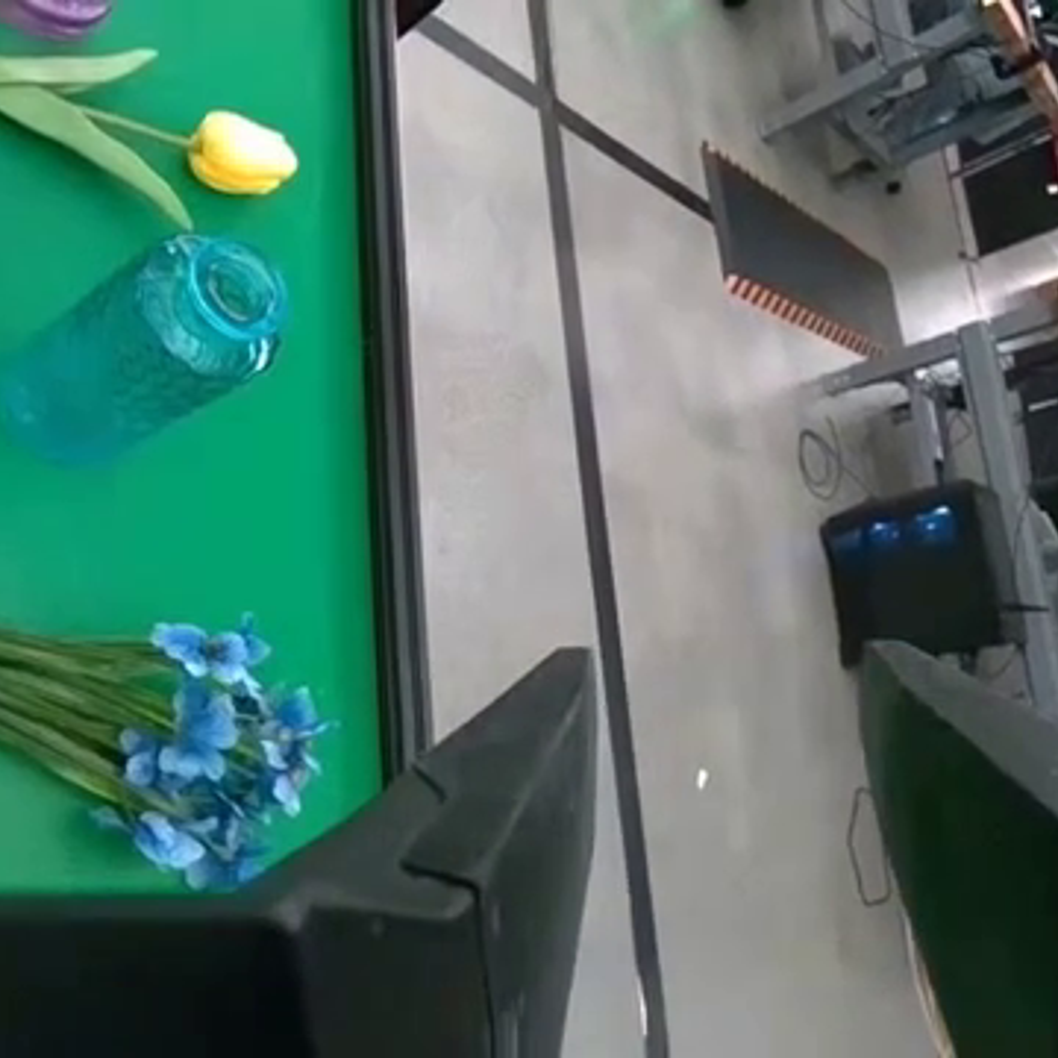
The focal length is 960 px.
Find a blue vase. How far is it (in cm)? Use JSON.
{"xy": [168, 336], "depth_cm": 31.2}
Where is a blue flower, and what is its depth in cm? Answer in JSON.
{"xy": [213, 656], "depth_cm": 35.9}
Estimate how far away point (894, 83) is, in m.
3.16
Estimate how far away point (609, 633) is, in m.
2.01
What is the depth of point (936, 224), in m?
4.69
